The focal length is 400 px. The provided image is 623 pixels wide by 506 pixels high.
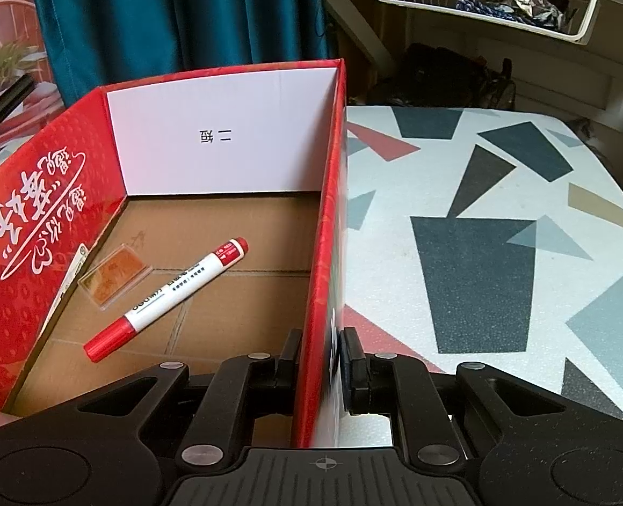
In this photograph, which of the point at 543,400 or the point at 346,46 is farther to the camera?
the point at 346,46

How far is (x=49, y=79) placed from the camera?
0.85 meters

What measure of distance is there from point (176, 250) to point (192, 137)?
3.92 inches

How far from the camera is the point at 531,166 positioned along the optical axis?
39.1 centimetres

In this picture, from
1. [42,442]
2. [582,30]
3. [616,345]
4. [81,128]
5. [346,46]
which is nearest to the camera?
[42,442]

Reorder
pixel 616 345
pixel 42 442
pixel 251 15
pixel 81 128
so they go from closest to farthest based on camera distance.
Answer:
pixel 42 442 < pixel 616 345 < pixel 81 128 < pixel 251 15

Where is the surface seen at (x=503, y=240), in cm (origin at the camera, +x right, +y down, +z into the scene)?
(15.8, -1.0, 30.5)

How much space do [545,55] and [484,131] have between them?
2.048 ft

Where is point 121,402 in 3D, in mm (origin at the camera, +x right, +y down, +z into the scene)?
(-41, 32, 74)

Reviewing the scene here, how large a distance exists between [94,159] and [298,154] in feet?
0.59

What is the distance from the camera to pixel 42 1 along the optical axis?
0.41 m

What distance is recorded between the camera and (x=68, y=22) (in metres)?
0.46

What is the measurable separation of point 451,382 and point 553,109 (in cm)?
107.3

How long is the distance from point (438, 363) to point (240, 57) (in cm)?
50.7

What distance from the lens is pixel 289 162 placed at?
1.095ft

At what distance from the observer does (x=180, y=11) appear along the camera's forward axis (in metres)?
0.49

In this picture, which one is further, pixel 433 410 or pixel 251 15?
pixel 251 15

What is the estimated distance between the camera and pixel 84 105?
28.4 centimetres

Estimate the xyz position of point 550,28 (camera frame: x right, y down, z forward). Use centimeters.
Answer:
(34.5, -32.4, 43.6)

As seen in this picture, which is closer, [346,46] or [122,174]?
[122,174]

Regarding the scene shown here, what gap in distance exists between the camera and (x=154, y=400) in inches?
2.84

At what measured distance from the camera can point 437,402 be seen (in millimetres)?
73

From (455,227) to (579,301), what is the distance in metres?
0.12
